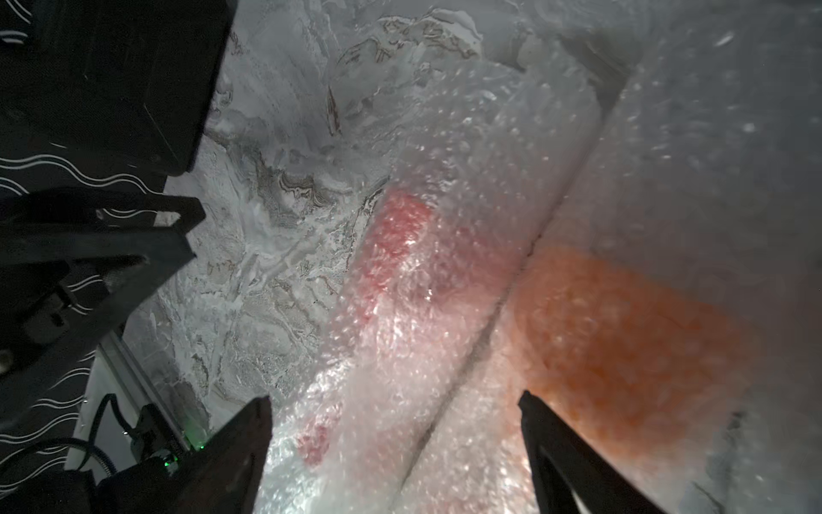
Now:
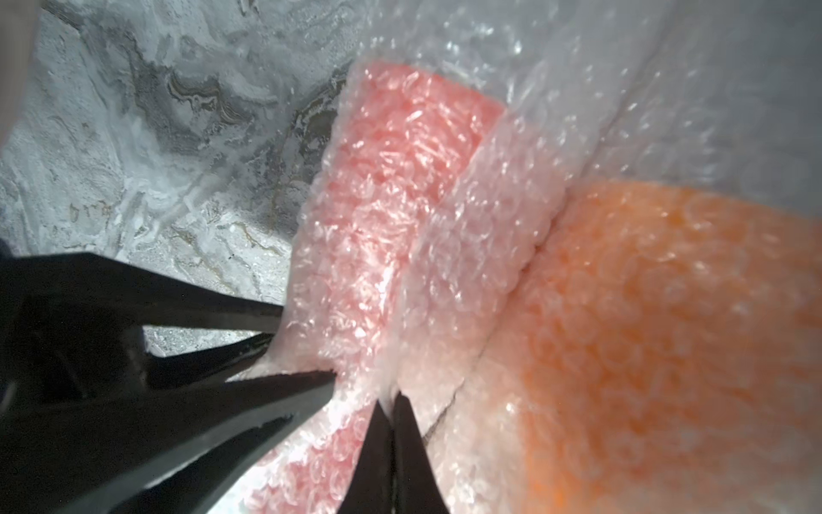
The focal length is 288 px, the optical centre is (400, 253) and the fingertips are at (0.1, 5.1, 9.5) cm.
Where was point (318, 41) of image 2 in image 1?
[381, 151]
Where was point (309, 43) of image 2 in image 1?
[375, 152]
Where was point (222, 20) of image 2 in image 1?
[317, 139]
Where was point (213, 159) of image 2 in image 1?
[306, 230]
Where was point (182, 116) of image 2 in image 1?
[287, 201]
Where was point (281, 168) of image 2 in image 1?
[354, 237]
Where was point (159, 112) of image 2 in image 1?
[272, 199]
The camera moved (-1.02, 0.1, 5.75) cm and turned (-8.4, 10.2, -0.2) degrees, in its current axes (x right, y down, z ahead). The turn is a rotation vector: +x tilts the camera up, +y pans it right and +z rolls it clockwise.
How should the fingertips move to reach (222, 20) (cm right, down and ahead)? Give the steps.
Match in image 1: (317, 139)
Lens distortion: small
With the camera's turn undone = (317, 139) rotated by (8.4, -10.2, 0.2) degrees = (249, 75)
Shift in y = 75 - 20 = 55 px
Pixels from centre = 75 - 253 = -178 px
Depth = (focal length * move down - pixels from centre * move ahead) / shift = (288 * 0.1 - (-178) * 5.75) / 55 = (28.8 - (-1023.5)) / 55 = 1052.3 / 55 = 19.1 cm
Right of the camera ~ -11.8 cm
Down from the camera ~ -14.4 cm
From the fingertips = (right, down, depth) - fingertips = (-11.8, -14.4, 19.1) - (0.1, 5.1, 9.5) = (-11.9, -19.5, 9.6) cm
Would the fingertips close on that exact spot? no
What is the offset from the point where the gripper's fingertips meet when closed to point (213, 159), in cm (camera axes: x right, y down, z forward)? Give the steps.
Match in image 1: (306, 230)
Lens distortion: small
With the camera's turn undone = (306, 230) rotated by (8.4, -10.2, 0.2) degrees = (242, 182)
Shift in x = 242 - 213 = 29 px
Pixels from centre = 242 - 400 = -158 px
Depth = (focal length * move right - pixels from centre * move ahead) / shift = (288 * (-1.02) - (-158) * 5.75) / 29 = (-293.76 - (-908.5)) / 29 = 614.74 / 29 = 21.2 cm
Right of the camera ~ -13.8 cm
Down from the camera ~ -6.4 cm
From the fingertips = (right, down, depth) - fingertips = (-13.8, -6.4, 21.2) - (0.1, 5.1, 9.5) = (-13.9, -11.5, 11.7) cm
Would the fingertips close on that exact spot? no
